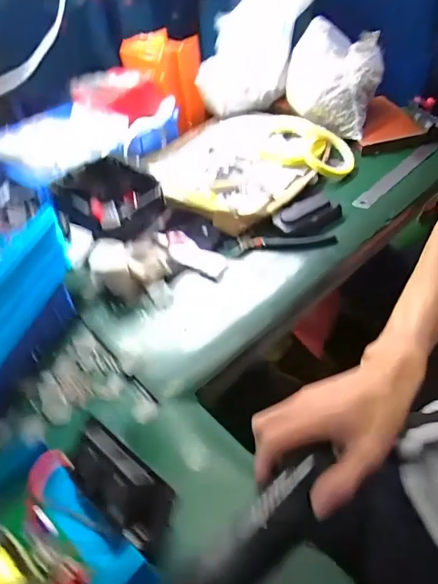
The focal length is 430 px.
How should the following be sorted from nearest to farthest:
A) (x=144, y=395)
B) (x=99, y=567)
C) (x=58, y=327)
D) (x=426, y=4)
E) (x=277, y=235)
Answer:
(x=99, y=567)
(x=144, y=395)
(x=58, y=327)
(x=277, y=235)
(x=426, y=4)

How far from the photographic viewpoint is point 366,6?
125.3 centimetres

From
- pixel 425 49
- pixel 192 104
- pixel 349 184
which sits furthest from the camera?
pixel 425 49

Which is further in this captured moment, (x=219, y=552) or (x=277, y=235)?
(x=277, y=235)

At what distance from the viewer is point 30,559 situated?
0.316 m

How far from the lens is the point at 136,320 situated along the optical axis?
0.542 meters

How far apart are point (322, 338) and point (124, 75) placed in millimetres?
798

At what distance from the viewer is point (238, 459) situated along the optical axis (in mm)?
411

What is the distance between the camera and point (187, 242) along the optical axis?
608 mm

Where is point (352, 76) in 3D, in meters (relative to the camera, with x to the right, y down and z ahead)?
(0.221, -0.358, 0.712)

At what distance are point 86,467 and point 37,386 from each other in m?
0.147

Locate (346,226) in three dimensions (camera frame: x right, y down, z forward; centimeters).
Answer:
(17.6, -9.1, 59.5)

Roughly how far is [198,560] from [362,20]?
146.6 cm

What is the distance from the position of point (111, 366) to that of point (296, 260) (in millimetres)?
277

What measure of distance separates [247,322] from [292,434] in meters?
0.197

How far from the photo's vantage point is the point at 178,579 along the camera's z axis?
318 millimetres

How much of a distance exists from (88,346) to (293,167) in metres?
0.425

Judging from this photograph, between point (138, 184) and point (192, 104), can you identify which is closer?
point (138, 184)

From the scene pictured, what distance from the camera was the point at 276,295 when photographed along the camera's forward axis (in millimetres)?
543

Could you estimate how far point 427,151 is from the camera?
0.701 metres

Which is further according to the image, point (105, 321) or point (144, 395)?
point (105, 321)

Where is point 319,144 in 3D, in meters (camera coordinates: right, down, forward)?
(0.165, -0.244, 0.707)

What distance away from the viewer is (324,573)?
0.328 m
